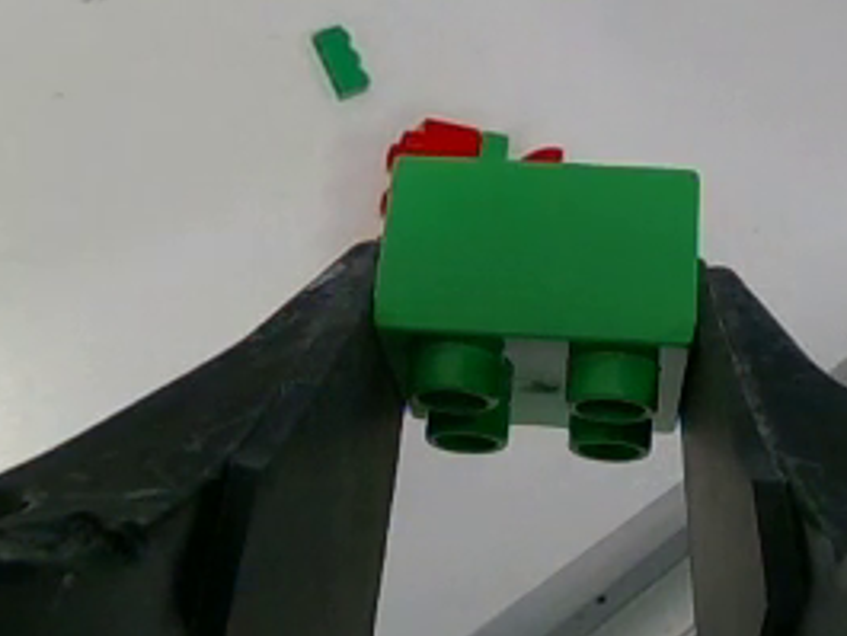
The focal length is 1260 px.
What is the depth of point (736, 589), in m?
0.094
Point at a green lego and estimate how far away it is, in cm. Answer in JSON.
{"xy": [538, 282], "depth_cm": 12.5}
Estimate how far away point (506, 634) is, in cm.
40.3
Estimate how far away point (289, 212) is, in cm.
41.2
